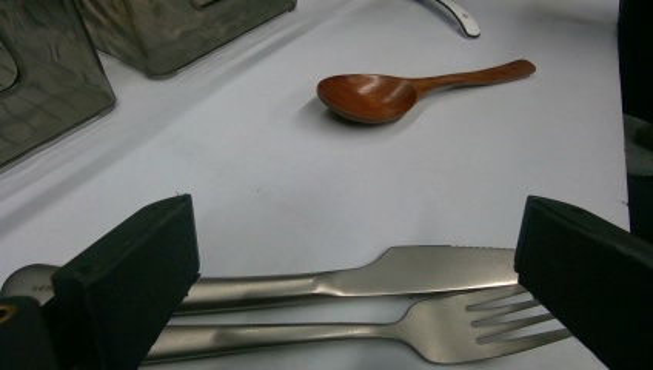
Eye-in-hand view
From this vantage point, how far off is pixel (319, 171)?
0.169 metres
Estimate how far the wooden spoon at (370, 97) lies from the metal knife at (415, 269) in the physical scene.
0.103 metres
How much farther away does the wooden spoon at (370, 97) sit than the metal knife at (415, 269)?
0.059 metres
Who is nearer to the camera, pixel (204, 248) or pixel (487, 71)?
pixel (204, 248)
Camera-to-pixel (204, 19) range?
0.204 metres
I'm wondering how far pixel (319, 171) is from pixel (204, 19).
0.125 metres
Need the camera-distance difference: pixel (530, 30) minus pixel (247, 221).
0.167 metres
